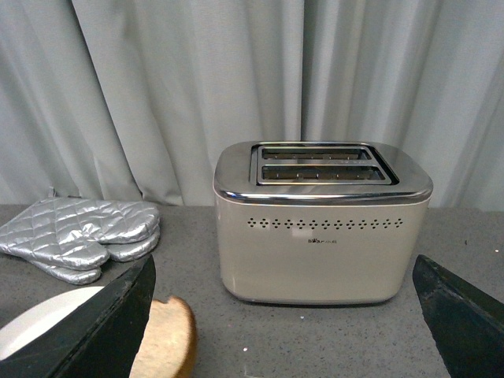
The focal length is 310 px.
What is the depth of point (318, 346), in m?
0.374
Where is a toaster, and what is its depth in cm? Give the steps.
Position in the image: (319, 236)
Endpoints: (216, 223), (422, 223)
Apparent size = 422 - 216 = 206 px
Actual size ≈ 23.3 cm
Depth = focal length · actual size / apparent size = 310 · 23.3 / 206 = 35.1 cm
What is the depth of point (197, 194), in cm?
64.9
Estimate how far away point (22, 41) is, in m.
0.479
